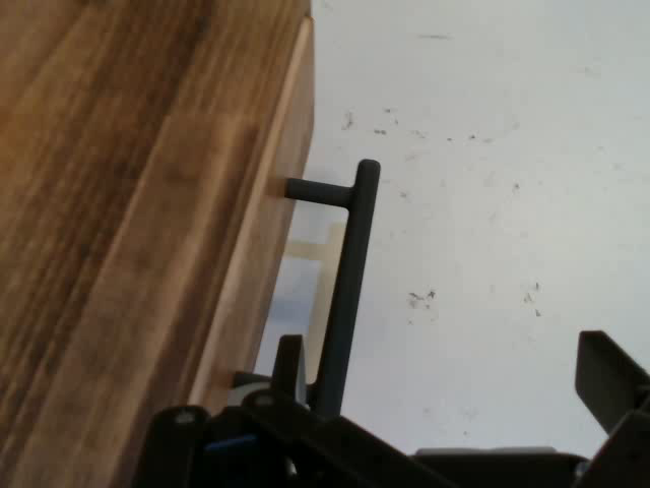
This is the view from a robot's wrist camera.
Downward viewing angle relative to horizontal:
57°
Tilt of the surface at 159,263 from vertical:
85°
